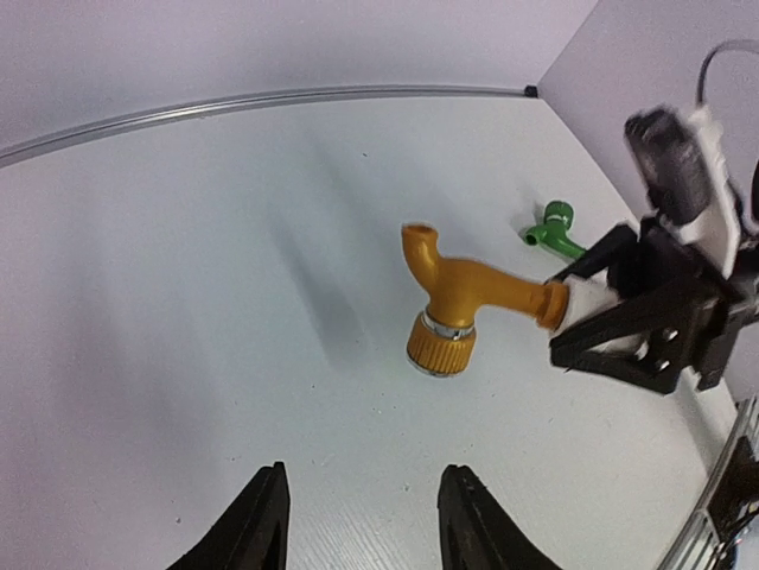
The fingertips lie closer to one of the ribbed knob and the metal strip at [135, 121]: the ribbed knob.
To center on the faucet at [459, 285], the arm must translate right.
In the pointing direction, the distance still to close between the jaws and the faucet at [459, 285] is 12.5 centimetres.
